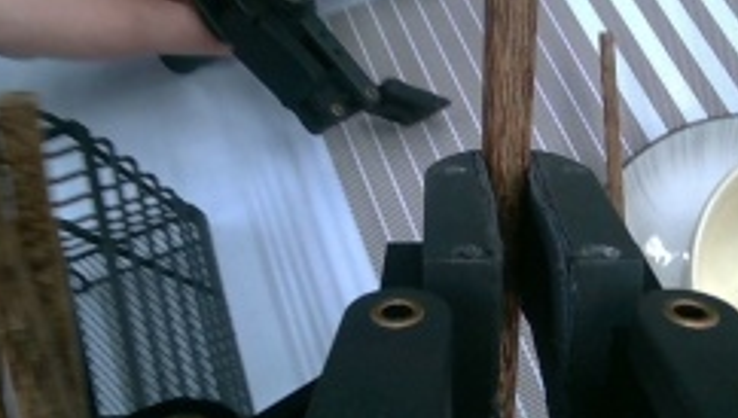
In camera coordinates, the spot at pixel [705, 260] has a depth of 25.9 cm.
From the viewpoint of this photo, the spot at pixel [666, 343] is 6.2 cm away.
As far as I can tell, the spot at pixel [681, 32] is 33.5 cm from the camera.
The spot at pixel [224, 270] sits deeper in the scene than the spot at pixel [413, 303], by 26.3 cm.
